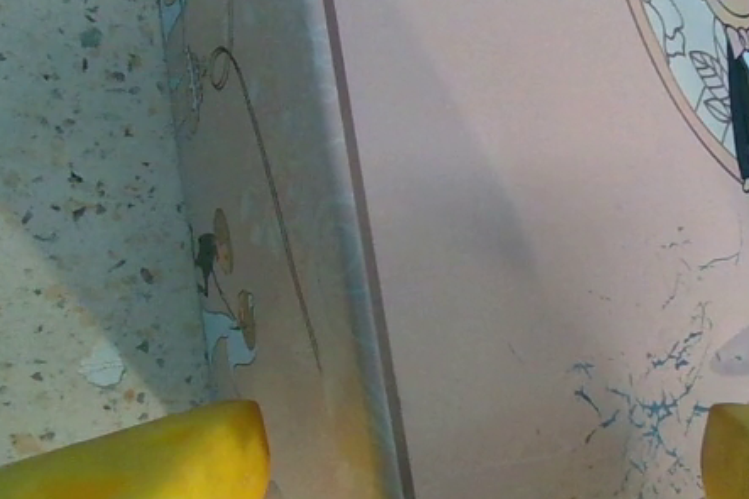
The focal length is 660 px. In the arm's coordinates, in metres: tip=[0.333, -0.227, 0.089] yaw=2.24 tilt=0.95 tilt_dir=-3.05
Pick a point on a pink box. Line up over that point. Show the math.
Pink box: at (508, 131)
Where the gripper would land: (482, 438)
Gap right in the image ≈ 0.001 m
Gap up in the image ≈ 0.044 m
Image right, in the arm's axes = (cos(yaw), sin(yaw)) = (cos(2.24), sin(2.24)) = (-0.620, 0.784)
Image up, in the arm's axes = (-sin(yaw), cos(yaw)) = (-0.784, -0.620)
Move = gap right × image right + gap up × image up = 0.001 × (-0.620, 0.784) + 0.044 × (-0.784, -0.620) = (-0.035, -0.026) m
Target = tip + move = (0.333, -0.227) + (-0.035, -0.026) = (0.298, -0.253) m
Length of the move = √((-0.035)² + (-0.026)²) = 0.044 m
Lined up before the move (within 0.02 m)? 0.044 ≥ 0.02, so no
